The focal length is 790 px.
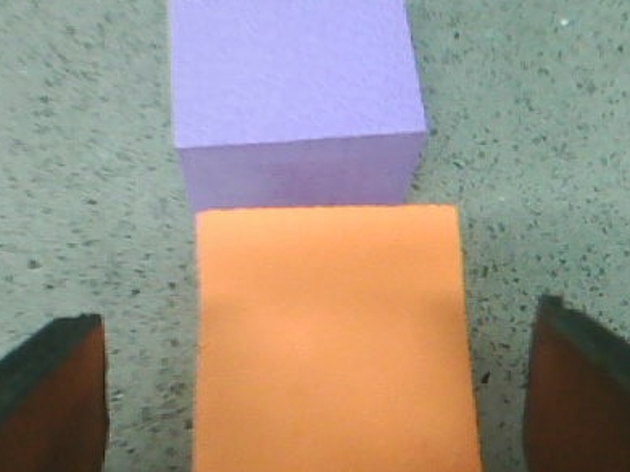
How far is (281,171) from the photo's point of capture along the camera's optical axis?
0.651ft

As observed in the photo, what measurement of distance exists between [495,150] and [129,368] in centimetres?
13.0

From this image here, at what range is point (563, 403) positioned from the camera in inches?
4.21

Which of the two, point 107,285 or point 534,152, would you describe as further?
point 534,152

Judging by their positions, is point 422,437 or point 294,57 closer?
point 422,437

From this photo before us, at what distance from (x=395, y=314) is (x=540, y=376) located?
60mm

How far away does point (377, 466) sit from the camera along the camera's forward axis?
0.526ft

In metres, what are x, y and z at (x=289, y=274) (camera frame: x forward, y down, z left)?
(0.175, 0.008, 0.006)

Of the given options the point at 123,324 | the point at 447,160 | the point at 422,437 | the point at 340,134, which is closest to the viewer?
the point at 422,437

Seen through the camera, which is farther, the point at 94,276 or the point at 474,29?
the point at 474,29

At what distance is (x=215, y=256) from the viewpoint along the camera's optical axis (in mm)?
177

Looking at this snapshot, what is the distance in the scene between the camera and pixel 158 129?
0.251 metres

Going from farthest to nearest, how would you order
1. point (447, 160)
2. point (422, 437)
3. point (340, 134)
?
point (447, 160) > point (340, 134) > point (422, 437)

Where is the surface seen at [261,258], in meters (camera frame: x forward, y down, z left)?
(0.176, 0.005, 0.012)

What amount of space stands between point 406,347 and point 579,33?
0.506ft

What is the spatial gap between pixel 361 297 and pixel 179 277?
3.06 inches

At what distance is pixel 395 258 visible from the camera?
0.578ft

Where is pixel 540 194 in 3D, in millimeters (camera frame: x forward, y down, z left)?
(247, -13, -70)

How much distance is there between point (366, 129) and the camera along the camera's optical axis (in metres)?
0.186

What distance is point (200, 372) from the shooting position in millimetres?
168

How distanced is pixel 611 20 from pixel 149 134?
0.535 ft

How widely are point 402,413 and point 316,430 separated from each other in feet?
0.058

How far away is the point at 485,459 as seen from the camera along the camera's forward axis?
8.55 inches
